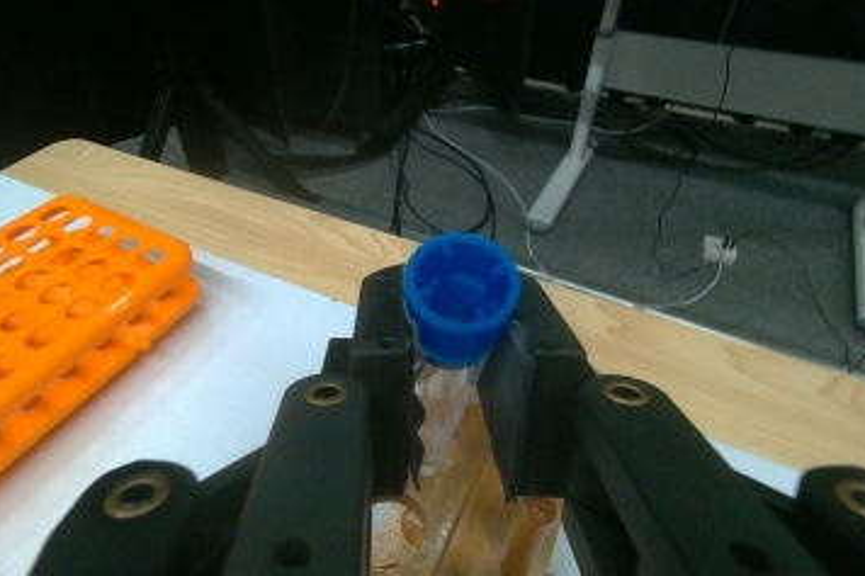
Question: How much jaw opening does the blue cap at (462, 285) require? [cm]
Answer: 1.8

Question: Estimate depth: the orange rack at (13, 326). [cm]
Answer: 27.1

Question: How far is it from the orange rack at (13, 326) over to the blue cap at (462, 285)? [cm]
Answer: 27.5

